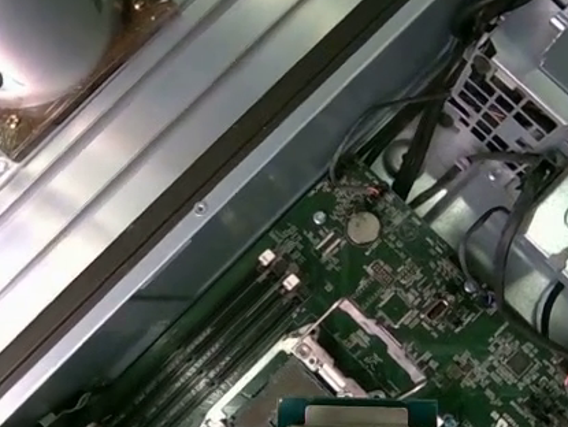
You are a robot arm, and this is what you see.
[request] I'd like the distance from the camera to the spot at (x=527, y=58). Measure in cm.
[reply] 26.0 cm
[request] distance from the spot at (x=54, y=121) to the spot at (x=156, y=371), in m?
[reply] 0.187 m
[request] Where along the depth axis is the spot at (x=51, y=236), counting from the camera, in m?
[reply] 0.376 m
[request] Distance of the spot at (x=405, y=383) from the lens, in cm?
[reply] 31.7 cm
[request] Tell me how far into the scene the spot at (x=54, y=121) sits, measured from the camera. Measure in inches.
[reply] 15.0 in
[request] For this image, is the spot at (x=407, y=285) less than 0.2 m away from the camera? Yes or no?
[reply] no
